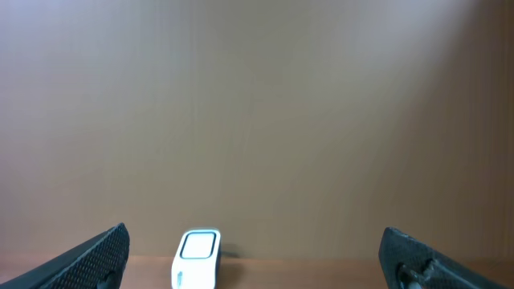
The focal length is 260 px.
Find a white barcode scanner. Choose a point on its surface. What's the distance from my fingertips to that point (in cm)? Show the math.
Where the fingertips would meet: pixel (254, 239), depth: about 9.5 cm
White barcode scanner: pixel (195, 266), depth: about 51.6 cm
Ahead = object depth - fingertip depth = 51.6 - 9.5 = 42.1 cm
Right of the fingertips: about -11.7 cm
Down from the fingertips: about 20.9 cm
Straight-line distance = sqrt(ahead^2 + right^2 + down^2) = sqrt(42.1^2 + (-11.7)^2 + 20.9^2) = 48.4 cm
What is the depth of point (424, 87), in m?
0.564
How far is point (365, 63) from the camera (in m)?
0.574
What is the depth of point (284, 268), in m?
0.594
